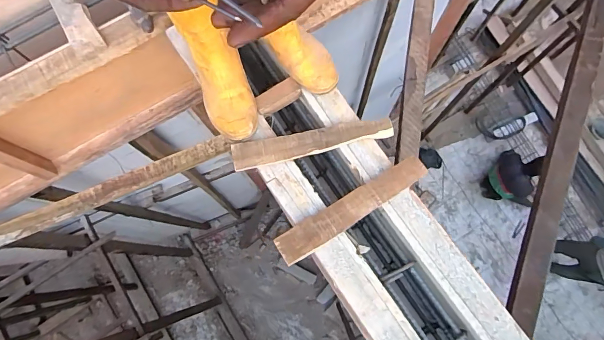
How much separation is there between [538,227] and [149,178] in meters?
1.146

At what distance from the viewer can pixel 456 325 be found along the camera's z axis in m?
0.733

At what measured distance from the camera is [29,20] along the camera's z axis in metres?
0.948

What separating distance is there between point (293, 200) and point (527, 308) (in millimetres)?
741

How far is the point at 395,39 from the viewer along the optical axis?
2323mm

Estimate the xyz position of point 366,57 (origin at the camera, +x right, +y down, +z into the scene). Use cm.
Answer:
(34.5, -60.8, 203.5)

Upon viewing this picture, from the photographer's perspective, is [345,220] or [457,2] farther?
[457,2]

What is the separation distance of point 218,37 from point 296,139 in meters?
0.250

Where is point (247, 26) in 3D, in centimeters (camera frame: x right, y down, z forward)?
(-4.0, -10.4, 27.3)

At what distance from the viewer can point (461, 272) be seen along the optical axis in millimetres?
734

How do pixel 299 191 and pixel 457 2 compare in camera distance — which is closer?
pixel 299 191

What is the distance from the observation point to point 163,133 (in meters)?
1.764

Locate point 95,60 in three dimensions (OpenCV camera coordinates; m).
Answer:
(-0.473, -0.252, 0.866)

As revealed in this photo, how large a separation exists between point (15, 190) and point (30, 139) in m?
0.242

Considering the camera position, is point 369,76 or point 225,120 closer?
point 225,120

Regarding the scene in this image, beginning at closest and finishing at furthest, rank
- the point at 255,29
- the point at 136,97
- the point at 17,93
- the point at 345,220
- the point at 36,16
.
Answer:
the point at 255,29 < the point at 345,220 < the point at 17,93 < the point at 36,16 < the point at 136,97

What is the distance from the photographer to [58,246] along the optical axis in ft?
6.835

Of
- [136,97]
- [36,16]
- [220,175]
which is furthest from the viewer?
[220,175]

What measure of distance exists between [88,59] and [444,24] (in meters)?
1.948

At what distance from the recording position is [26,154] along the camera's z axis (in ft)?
3.493

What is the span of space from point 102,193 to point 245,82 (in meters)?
0.638

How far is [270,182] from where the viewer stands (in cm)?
77.6

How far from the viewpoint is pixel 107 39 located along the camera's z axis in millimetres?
860
